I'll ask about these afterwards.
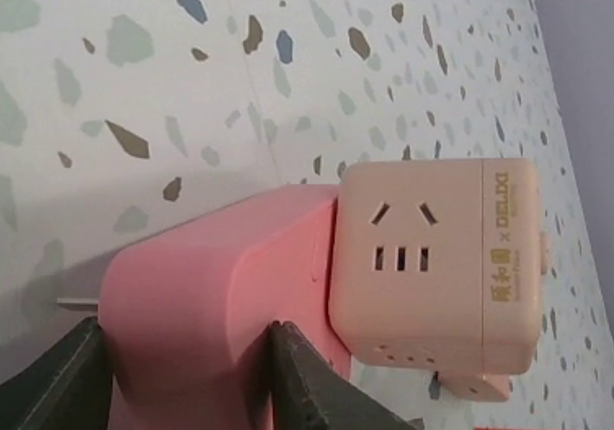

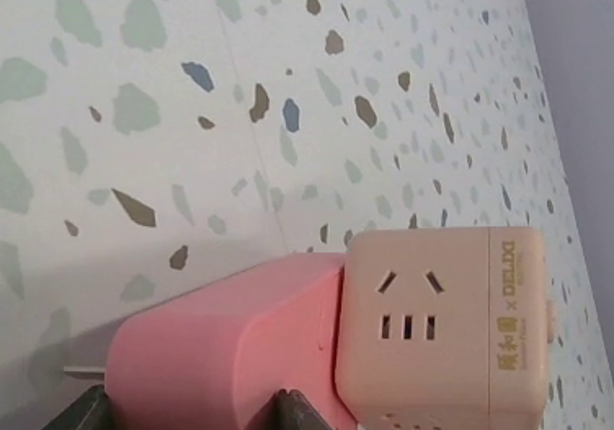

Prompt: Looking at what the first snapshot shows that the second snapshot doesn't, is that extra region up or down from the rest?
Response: down

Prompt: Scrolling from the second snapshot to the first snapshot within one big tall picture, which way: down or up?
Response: down

